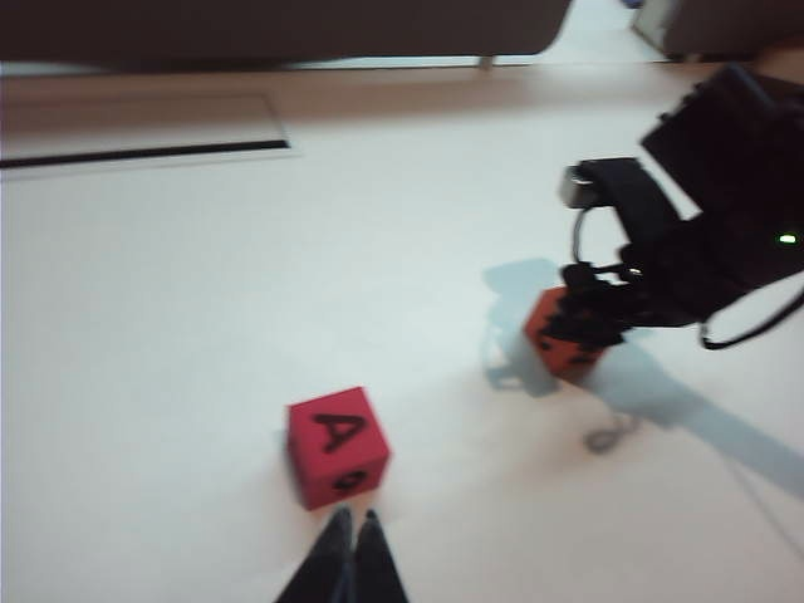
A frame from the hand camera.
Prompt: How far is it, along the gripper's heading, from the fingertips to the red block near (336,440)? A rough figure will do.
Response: Around 20 cm.

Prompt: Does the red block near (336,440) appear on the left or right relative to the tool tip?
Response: Left.

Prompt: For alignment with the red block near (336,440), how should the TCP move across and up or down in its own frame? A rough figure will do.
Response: Left 4 cm, then down 16 cm.

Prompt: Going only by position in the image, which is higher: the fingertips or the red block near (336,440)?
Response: The red block near (336,440).

